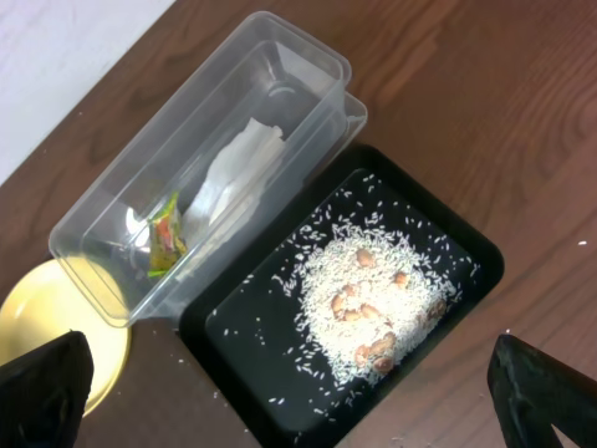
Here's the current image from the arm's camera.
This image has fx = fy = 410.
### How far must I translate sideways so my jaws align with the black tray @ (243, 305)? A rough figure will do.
The lateral move that lines the hand up with the black tray is 5 centimetres to the left.

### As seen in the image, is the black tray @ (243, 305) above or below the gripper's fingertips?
In the image, the black tray @ (243, 305) is above the gripper's fingertips.

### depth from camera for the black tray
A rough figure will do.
By my estimate, the black tray is 43 centimetres from the camera.

